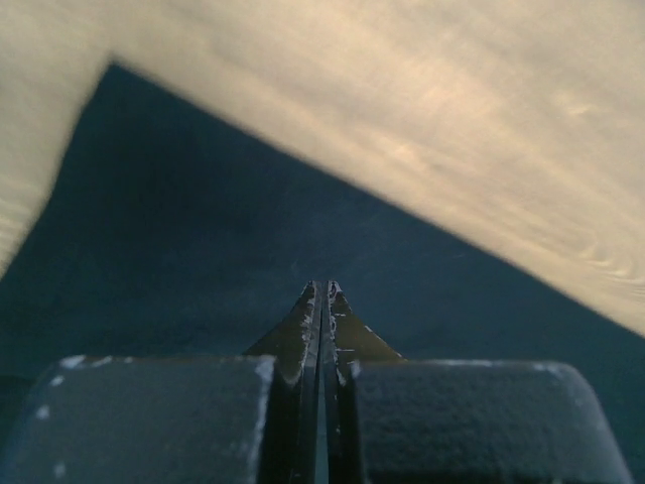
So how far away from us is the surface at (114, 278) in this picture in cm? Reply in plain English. 16.4 cm, roughly.
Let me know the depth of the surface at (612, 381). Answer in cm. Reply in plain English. The camera is 29.0 cm from the surface at (612, 381).
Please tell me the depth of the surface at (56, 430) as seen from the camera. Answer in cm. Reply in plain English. It's roughly 3.0 cm from the lens.
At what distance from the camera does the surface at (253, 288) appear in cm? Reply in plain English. About 18.6 cm from the camera.
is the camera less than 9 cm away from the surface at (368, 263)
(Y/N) N
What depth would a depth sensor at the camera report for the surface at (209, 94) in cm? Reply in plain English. Depth: 17.2 cm.
